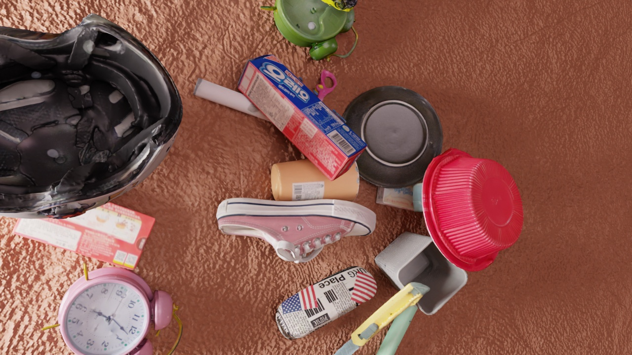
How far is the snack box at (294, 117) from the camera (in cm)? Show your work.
Opposite edges: (247, 62), (352, 165)
Physical size ≈ 21.4 cm
Apparent size = √((352 − 247)² + (165 − 62)²) = 147 px
Focal length ≈ 450 px
Distance from the camera = focal length × physical size ÷ apparent size = 450 × 21.4 ÷ 147 = 65.5 cm
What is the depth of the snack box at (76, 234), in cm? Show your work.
Opposite edges: (17, 219), (139, 257)
Physical size ≈ 16.8 cm
Apparent size = √((139 − 17)² + (257 − 219)²) = 128 px
Distance from the camera = focal length × physical size ÷ apparent size = 450 × 16.8 ÷ 128 = 59.1 cm
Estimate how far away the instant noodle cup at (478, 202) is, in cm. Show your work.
Opposite edges: (466, 152), (466, 271)
Physical size ≈ 17.9 cm
Apparent size = 271 − 152 = 119 px
Distance from the camera = focal length × physical size ÷ apparent size = 450 × 17.9 ÷ 119 = 67.7 cm
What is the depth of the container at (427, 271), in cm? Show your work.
Opposite edges: (392, 241), (450, 298)
Physical size ≈ 13.0 cm
Apparent size = √((450 − 392)² + (298 − 241)²) = 81 px
Distance from the camera = focal length × physical size ÷ apparent size = 450 × 13.0 ÷ 81 = 72.2 cm
